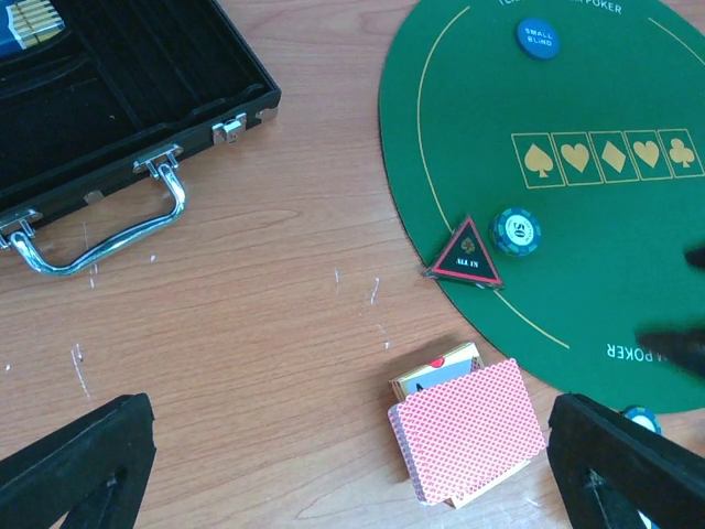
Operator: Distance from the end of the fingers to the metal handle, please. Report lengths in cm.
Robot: 26.1 centimeters
